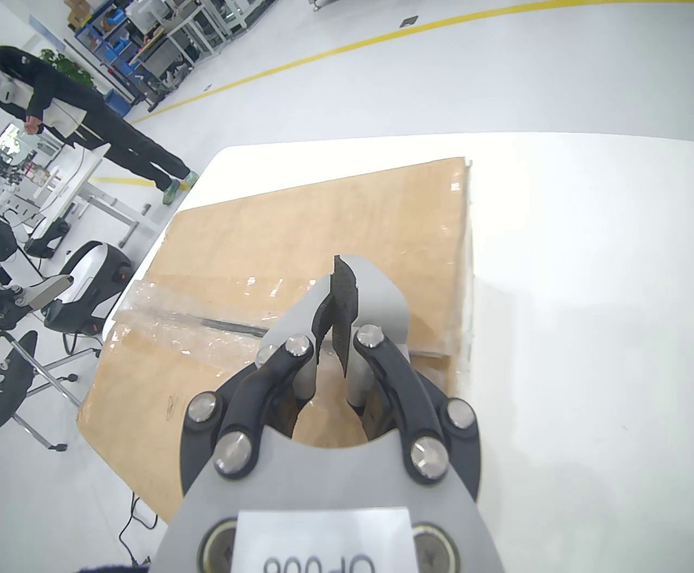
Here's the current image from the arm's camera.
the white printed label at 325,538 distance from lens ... 4.4 centimeters
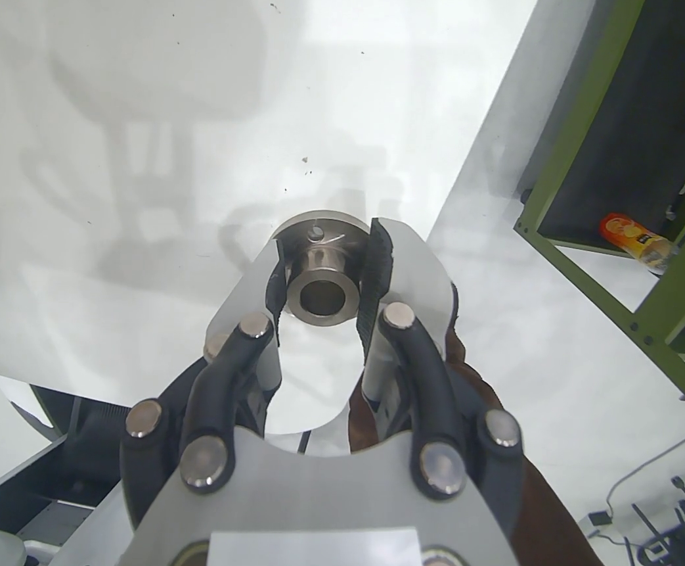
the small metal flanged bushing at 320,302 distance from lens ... 12.6 centimeters
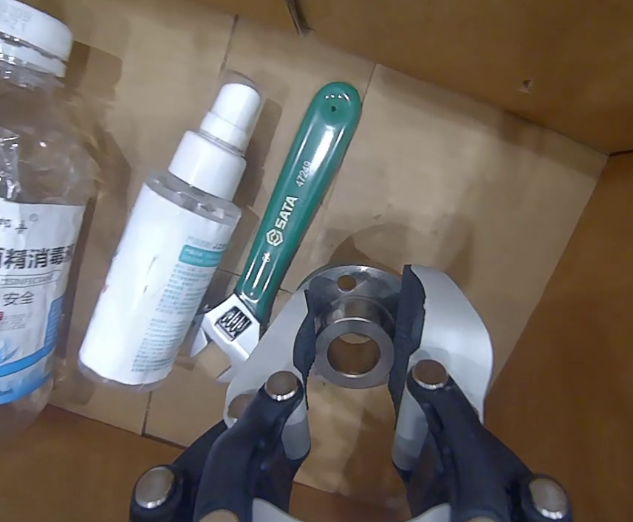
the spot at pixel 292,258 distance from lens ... 17.1 centimeters
